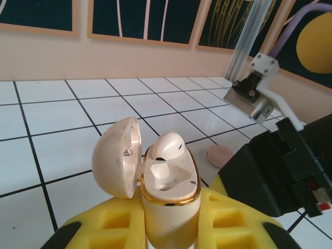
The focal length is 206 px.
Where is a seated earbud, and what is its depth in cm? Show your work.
Position in the image: (167, 148)
Opposite edges: (153, 146), (184, 146)
Apparent size = 184 - 153 = 31 px
True size ≈ 1.4 cm
Distance = focal length × true size / apparent size = 206 × 1.4 / 31 = 9.3 cm
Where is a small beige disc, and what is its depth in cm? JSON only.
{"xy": [220, 155], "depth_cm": 36.7}
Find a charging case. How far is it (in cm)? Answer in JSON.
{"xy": [171, 207], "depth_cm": 6.5}
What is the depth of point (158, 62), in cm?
62.1
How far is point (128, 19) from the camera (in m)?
0.498
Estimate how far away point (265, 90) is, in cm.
18.4
